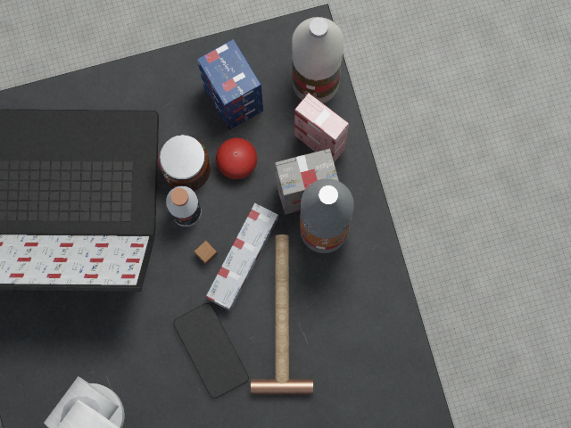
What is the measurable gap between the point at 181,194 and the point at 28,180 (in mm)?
325

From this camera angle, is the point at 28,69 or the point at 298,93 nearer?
the point at 298,93

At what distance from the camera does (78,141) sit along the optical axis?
2.368 meters

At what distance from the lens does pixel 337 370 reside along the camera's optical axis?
2297mm

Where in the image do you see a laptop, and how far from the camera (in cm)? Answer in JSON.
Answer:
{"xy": [77, 199], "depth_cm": 234.6}

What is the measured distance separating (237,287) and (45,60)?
3.713ft

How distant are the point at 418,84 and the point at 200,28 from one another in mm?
557

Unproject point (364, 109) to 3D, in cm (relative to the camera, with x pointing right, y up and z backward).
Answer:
(19.3, 25.6, -313.2)

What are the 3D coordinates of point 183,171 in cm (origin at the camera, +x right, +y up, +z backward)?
(-18.1, 7.5, -226.6)

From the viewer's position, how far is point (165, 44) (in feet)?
10.389

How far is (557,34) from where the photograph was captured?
3164 mm

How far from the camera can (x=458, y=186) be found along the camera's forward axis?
3093mm

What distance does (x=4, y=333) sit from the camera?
2313 mm

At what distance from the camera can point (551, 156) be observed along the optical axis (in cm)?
310.6

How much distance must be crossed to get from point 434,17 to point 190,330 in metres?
1.238

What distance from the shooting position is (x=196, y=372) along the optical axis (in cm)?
229.8

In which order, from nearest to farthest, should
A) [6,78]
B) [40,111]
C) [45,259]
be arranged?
1. [45,259]
2. [40,111]
3. [6,78]

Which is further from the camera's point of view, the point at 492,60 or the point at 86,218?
the point at 492,60
